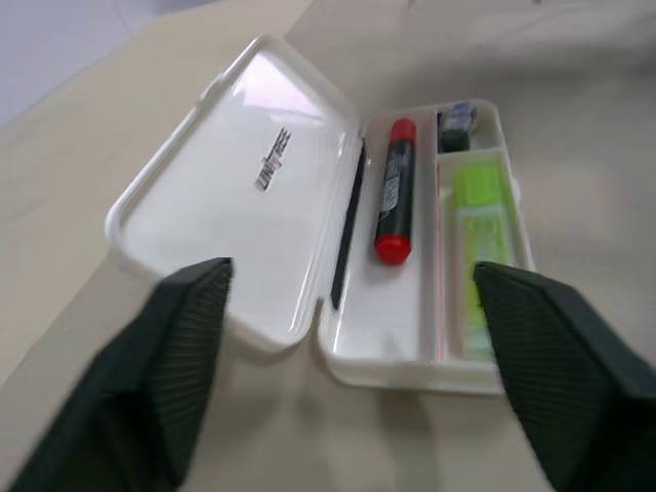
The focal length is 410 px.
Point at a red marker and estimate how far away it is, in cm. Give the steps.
Location: (393, 245)
Opposite edges: (382, 191), (412, 192)
Size in pixels = sqrt((412 - 382)^2 + (192 - 191)^2) = 30 px
Actual size ≈ 1.5 cm
Depth = focal length * actual size / size in pixels = 410 * 1.5 / 30 = 20.5 cm
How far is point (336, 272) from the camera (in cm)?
19.4
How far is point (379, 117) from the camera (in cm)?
27.2
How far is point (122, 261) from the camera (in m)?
0.130
